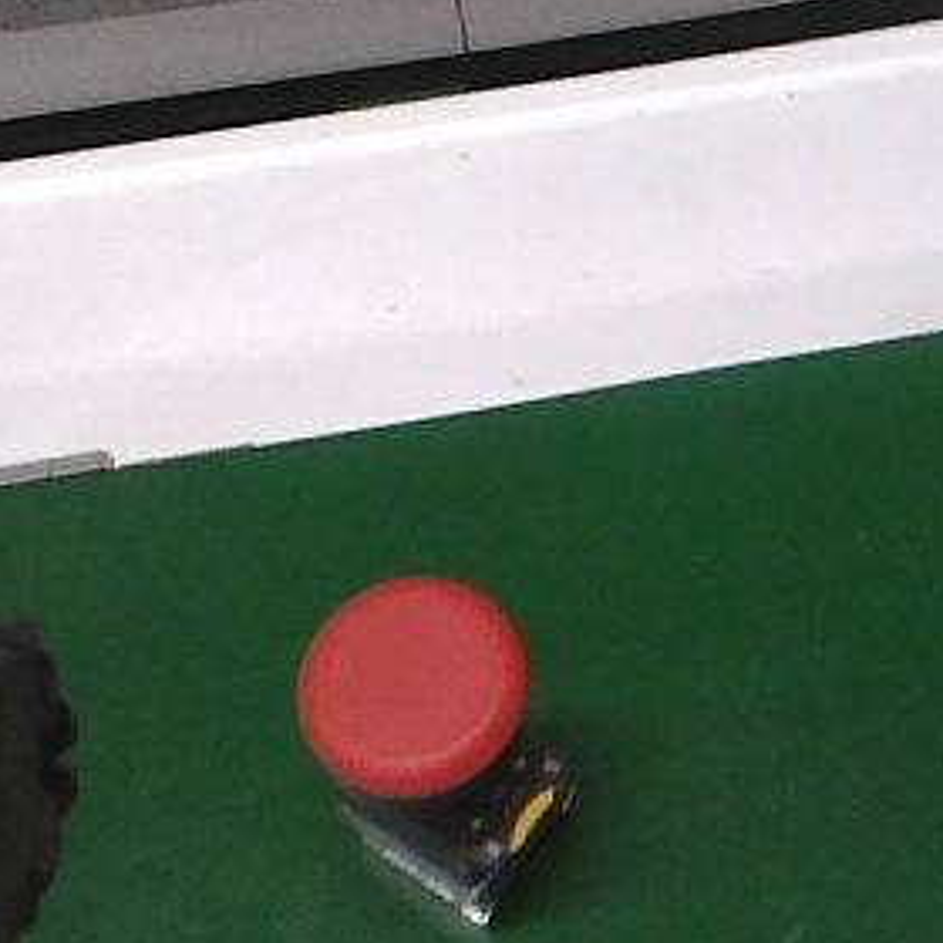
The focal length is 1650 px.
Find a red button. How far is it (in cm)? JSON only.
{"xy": [415, 678], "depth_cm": 29.1}
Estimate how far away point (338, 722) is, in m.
0.287
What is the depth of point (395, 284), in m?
0.495
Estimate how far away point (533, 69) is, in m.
0.547
